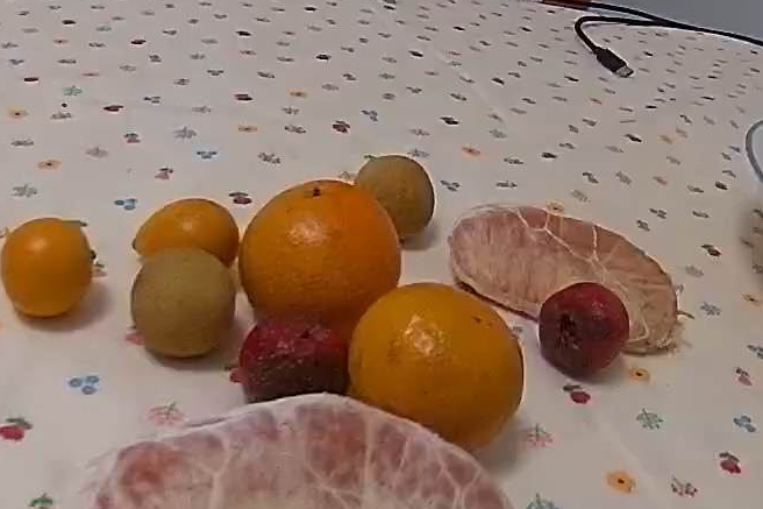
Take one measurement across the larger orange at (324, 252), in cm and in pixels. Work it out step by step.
Real size ≈ 4.0 cm
Endpoints: (241, 240), (401, 263)
Size in pixels = √((401 − 241)² + (263 − 240)²) = 162 px
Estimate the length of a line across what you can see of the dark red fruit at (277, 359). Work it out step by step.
Real size ≈ 2.4 cm
Endpoints: (237, 359), (346, 359)
Size in pixels = 346 − 237 = 109 px
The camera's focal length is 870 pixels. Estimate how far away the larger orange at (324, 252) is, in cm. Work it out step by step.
Depth = focal length × real size ÷ size in pixels = 870 × 4.0 ÷ 162 = 21.5 cm
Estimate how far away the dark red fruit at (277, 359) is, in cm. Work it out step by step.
Depth = focal length × real size ÷ size in pixels = 870 × 2.4 ÷ 109 = 19.2 cm
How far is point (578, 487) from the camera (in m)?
0.19
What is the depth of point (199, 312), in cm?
20.2
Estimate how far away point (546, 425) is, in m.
0.21
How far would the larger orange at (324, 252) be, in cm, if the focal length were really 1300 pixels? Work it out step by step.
Depth = focal length × real size ÷ size in pixels = 1300 × 4.0 ÷ 162 = 32.1 cm
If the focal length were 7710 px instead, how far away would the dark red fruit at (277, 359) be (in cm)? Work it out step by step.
Depth = focal length × real size ÷ size in pixels = 7710 × 2.4 ÷ 109 = 169.8 cm
